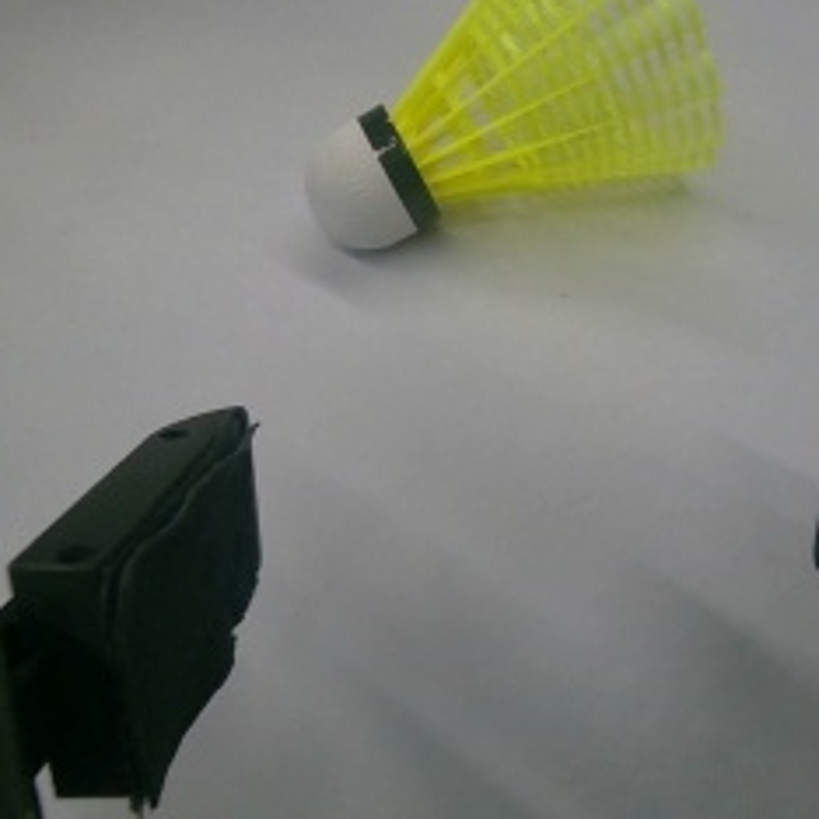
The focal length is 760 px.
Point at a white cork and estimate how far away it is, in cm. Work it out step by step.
Location: (362, 190)
Endpoints: (322, 141), (378, 246)
Apparent size = √((378 - 322)² + (246 - 141)²) = 119 px
Physical size ≈ 2.4 cm
Distance = focal length · physical size / apparent size = 760 · 2.4 / 119 = 15.3 cm
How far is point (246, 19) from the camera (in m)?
0.24
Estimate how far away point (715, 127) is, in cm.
14.8
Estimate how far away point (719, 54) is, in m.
0.21
